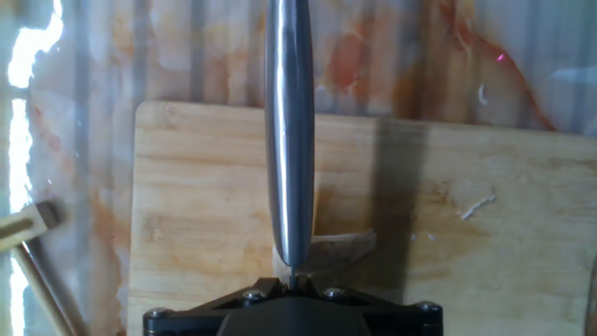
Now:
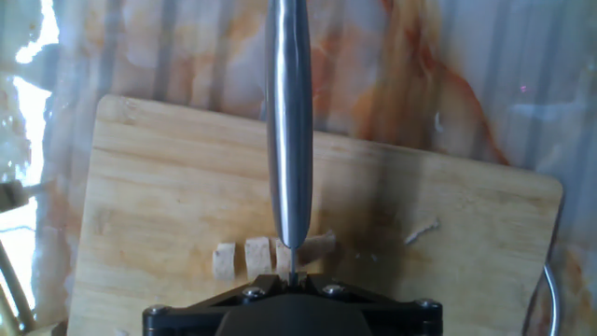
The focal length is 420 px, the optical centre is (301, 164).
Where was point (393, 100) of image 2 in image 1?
[432, 77]
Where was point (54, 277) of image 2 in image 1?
[107, 291]
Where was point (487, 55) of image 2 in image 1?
[524, 21]
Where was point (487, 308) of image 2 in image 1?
[549, 278]
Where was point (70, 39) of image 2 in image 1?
[99, 50]
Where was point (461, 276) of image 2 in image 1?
[520, 249]
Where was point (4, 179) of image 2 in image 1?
[46, 197]
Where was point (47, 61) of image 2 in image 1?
[77, 75]
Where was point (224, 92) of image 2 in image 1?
[260, 88]
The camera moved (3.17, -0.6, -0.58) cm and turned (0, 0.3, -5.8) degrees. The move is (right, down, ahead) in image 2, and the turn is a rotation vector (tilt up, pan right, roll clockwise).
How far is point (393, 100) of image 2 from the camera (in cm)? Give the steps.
Same point in image 1: (432, 77)
Lens distortion: small
Corrected for the turn = (432, 77) rotated by (0, -0.3, 5.8) degrees = (438, 91)
Disparity in x = 438 - 393 = 45 px
Pixels from centre = 438 - 301 = 137 px
Depth = (focal length * move right - pixels from centre * move ahead) / disparity = (420 * 3.17 - 137 * (-0.58)) / 45 = (1331.4 - (-79.46)) / 45 = 1410.86 / 45 = 31.4 cm
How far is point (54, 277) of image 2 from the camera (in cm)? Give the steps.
Same point in image 1: (107, 291)
Lens distortion: small
Corrected for the turn = (107, 291) rotated by (0, -0.3, 5.8) degrees = (92, 271)
Disparity in x = 92 - 54 = 38 px
Pixels from centre = 92 - 301 = -209 px
Depth = (focal length * move right - pixels from centre * move ahead) / disparity = (420 * 3.17 - (-209) * (-0.58)) / 38 = (1331.4 - 121.22) / 38 = 1210.18 / 38 = 31.8 cm
